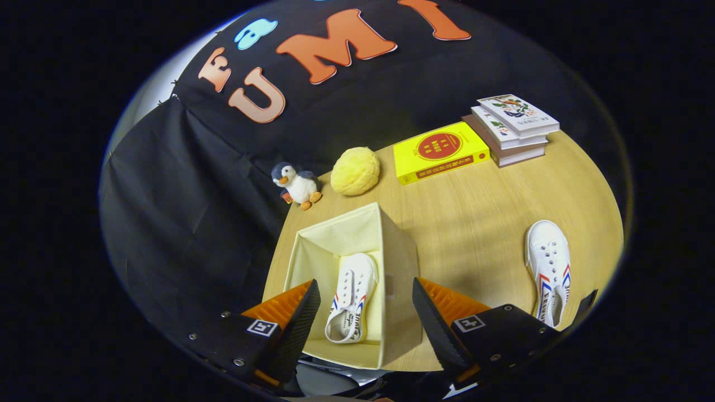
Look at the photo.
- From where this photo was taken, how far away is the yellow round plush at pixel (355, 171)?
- Close to 20.2 in.
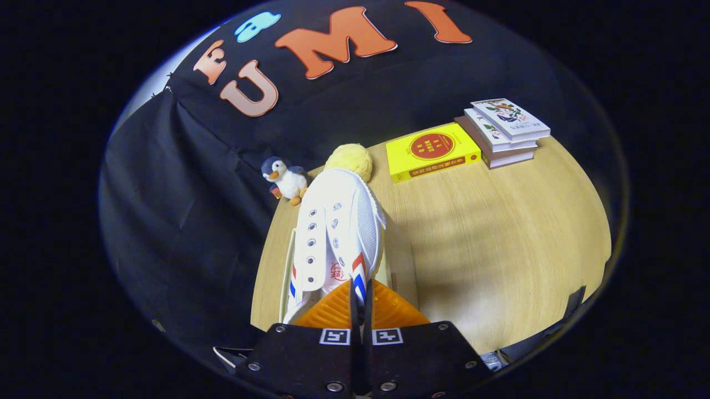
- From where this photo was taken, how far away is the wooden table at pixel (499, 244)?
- Close to 11.1 in.
